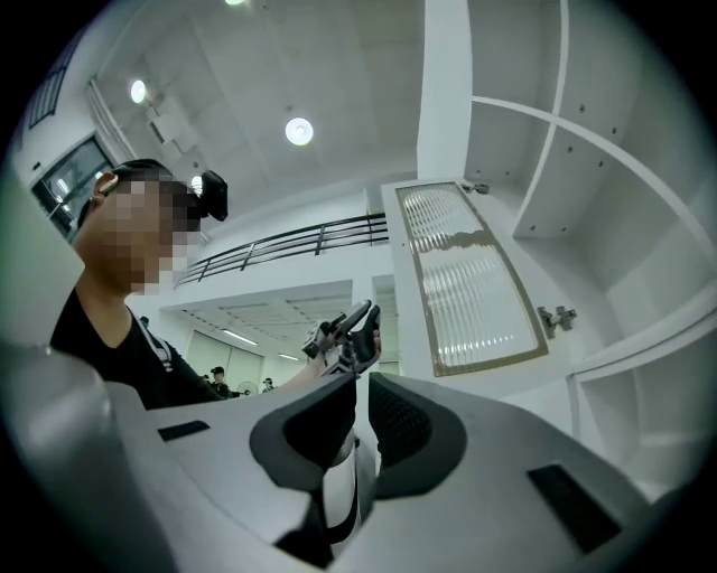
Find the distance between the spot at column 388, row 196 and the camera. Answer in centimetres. 52.6
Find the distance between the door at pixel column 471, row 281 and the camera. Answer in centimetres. 30.1
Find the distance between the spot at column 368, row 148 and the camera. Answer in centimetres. 350.5
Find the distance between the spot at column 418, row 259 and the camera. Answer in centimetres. 36.1
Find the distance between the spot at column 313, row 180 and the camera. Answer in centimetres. 394.5
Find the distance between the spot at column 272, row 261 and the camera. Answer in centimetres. 292.1
